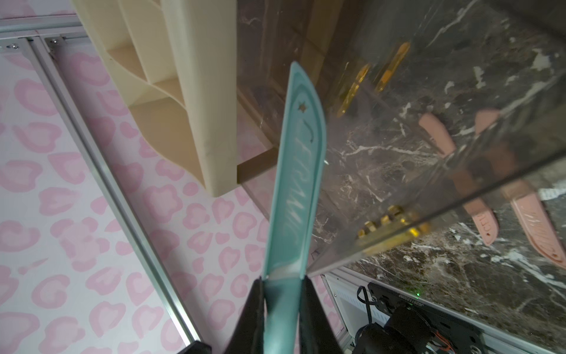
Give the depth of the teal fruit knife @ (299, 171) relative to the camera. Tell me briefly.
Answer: 7.8 centimetres from the camera.
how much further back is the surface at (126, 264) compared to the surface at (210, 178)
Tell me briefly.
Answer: 27.6 centimetres farther.
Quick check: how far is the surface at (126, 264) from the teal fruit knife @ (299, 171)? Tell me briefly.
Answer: I'd say 54.3 centimetres.
